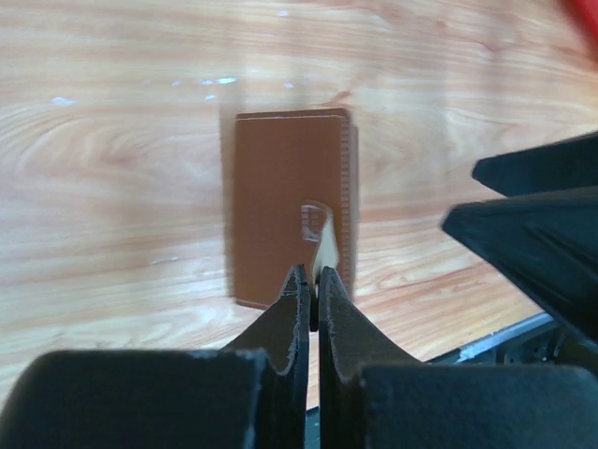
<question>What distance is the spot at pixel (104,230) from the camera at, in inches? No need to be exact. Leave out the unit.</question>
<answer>8</answer>
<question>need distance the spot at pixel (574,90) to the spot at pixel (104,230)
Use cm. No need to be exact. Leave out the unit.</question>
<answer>44</answer>
